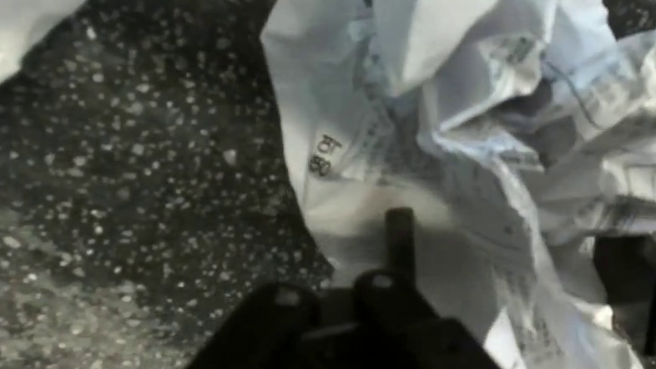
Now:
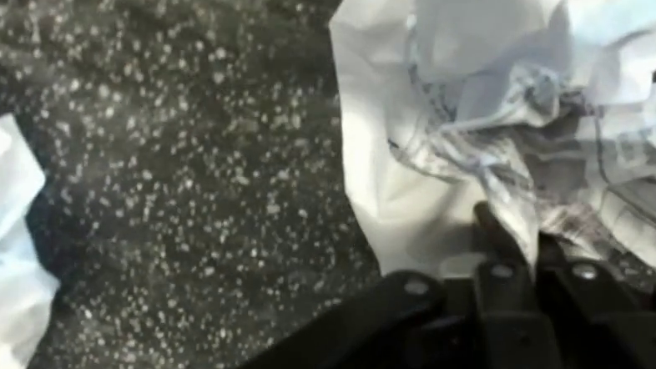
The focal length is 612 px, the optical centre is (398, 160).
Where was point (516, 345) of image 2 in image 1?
on the gripper
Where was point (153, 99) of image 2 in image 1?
out of view
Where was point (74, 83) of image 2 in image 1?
out of view
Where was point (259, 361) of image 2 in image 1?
on the gripper
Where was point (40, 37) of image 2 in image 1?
out of view
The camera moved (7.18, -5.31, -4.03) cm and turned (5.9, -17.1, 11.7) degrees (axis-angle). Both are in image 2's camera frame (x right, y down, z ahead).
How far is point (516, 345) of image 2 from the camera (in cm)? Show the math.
Same point in image 1: it moves with the camera, so can't triangulate
Estimated depth ≈ 9.6 cm
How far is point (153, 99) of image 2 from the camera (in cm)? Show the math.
Same point in image 1: out of view, so can't triangulate
Estimated depth ≈ 17.1 cm
